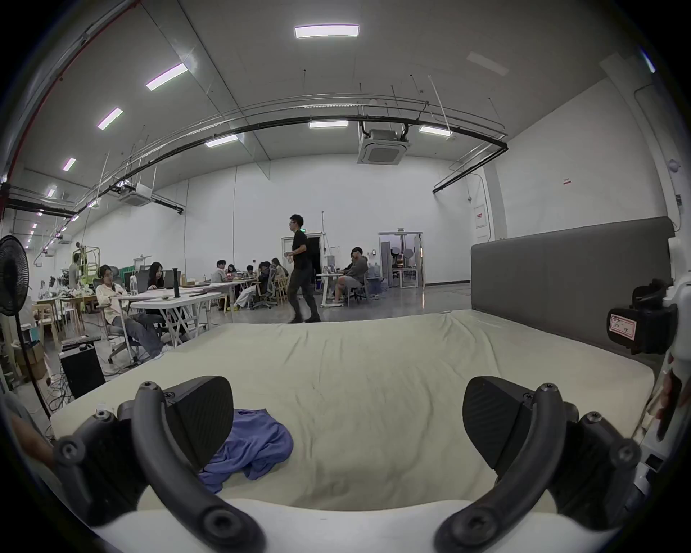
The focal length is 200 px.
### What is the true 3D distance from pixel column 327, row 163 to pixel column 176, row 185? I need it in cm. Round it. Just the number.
692

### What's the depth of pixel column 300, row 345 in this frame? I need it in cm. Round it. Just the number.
99

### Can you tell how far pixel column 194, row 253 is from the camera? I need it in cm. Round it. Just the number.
674

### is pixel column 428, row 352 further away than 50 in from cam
no

